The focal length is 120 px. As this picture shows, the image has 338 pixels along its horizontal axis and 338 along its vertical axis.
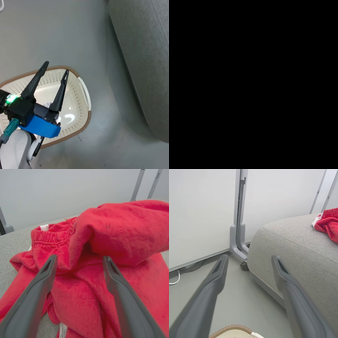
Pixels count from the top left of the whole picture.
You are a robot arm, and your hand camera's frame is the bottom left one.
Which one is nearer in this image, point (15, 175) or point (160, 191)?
point (15, 175)

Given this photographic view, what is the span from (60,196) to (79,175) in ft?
0.494

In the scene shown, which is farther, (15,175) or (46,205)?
(46,205)

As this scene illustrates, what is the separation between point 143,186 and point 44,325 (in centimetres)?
116.0

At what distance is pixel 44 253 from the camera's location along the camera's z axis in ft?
0.483

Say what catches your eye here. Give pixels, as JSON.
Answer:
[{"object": "clothing", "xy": [119, 230]}]

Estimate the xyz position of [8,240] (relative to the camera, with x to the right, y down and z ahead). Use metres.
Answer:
(-0.201, -0.033, 0.292)

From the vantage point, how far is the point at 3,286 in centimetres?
18.8

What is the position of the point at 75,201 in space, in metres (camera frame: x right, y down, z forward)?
(-0.057, -0.311, 0.681)

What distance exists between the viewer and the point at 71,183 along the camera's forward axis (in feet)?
1.974

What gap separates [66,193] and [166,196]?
2.439 feet

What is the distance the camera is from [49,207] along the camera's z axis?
0.605 metres

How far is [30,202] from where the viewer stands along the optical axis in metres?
0.534

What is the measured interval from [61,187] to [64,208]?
0.369ft

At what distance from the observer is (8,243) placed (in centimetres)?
28.5

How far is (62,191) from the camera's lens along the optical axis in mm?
597

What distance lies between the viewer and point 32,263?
158mm

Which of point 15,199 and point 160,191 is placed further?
point 160,191
